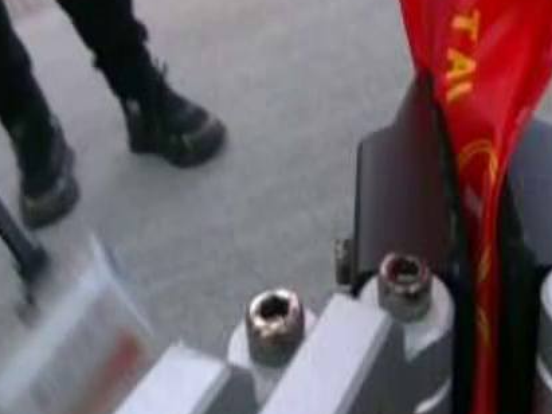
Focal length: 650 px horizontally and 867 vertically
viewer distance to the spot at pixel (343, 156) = 110.0 cm
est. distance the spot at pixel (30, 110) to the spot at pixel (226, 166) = 39.4 cm
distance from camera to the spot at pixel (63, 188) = 132.3 cm
